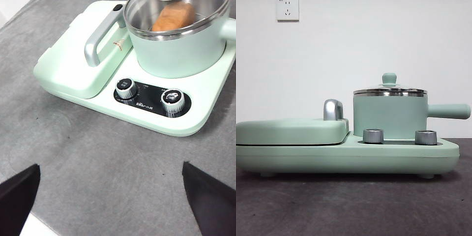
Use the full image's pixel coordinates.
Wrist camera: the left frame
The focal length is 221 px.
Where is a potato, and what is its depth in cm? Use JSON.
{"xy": [173, 16], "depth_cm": 33.0}
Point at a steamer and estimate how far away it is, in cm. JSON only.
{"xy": [176, 54], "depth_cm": 33.2}
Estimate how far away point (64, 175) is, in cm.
39.8
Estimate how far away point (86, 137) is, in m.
0.430
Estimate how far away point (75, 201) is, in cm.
36.4
